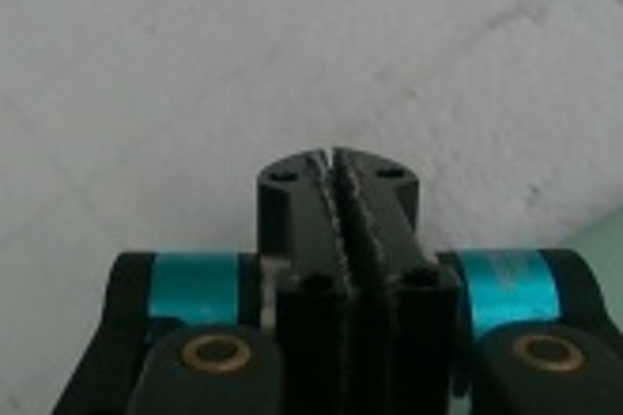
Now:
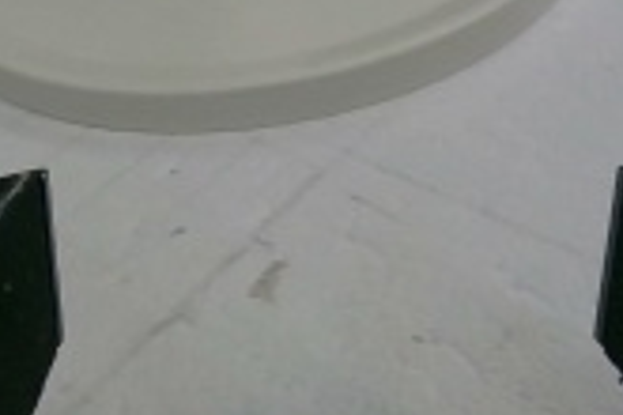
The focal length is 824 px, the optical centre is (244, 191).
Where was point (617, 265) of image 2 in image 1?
on the gripper
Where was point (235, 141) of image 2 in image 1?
out of view
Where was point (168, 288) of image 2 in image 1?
out of view
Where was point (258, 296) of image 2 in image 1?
out of view
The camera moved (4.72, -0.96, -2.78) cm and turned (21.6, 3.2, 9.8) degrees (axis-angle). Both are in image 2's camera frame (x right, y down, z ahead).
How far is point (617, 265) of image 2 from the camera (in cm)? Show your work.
Match in image 1: it moves with the camera, so can't triangulate
Estimated depth: about 9.3 cm
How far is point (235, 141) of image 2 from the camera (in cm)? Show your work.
Match in image 1: out of view, so can't triangulate
Estimated depth: about 19.6 cm
